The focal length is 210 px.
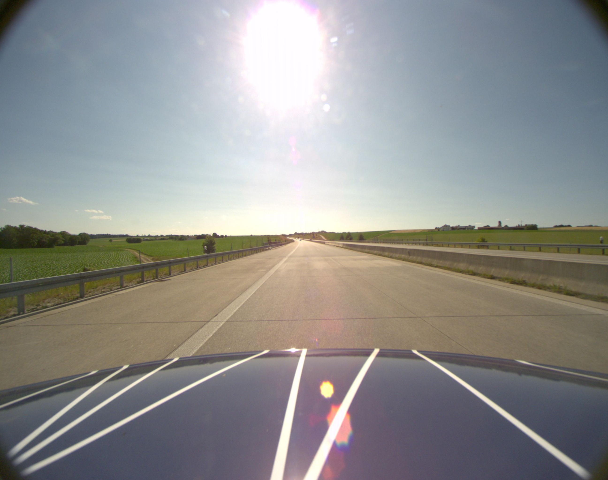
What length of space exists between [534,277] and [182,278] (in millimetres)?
13167

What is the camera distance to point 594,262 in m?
11.8

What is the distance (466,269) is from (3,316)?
14.5 metres

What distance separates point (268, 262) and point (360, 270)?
7851 mm

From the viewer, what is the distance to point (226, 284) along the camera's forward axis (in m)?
8.36

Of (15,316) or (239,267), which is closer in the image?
(15,316)

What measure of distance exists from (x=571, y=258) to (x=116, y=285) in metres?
25.1

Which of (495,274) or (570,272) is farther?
(495,274)

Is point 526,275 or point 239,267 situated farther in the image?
point 239,267

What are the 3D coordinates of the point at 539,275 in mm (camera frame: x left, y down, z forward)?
(-6760, 948, 6168)

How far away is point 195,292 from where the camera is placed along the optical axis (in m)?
7.22

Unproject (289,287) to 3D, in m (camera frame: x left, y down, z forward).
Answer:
(0.56, 1.59, 7.52)

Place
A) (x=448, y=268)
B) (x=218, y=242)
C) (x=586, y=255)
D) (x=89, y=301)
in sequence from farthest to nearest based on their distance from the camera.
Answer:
(x=218, y=242) → (x=586, y=255) → (x=448, y=268) → (x=89, y=301)

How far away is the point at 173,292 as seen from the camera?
736 centimetres

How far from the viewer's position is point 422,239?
133 ft

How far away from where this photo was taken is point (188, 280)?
958cm

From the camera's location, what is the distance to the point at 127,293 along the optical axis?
7541 mm

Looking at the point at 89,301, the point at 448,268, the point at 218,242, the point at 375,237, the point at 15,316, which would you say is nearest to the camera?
the point at 15,316

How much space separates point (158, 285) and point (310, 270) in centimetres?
674

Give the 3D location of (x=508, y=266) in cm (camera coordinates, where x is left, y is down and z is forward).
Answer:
(-680, 80, 713)

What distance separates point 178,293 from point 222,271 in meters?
5.04

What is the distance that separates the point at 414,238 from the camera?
43.4 meters

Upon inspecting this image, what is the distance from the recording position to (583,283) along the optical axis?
17.0 feet
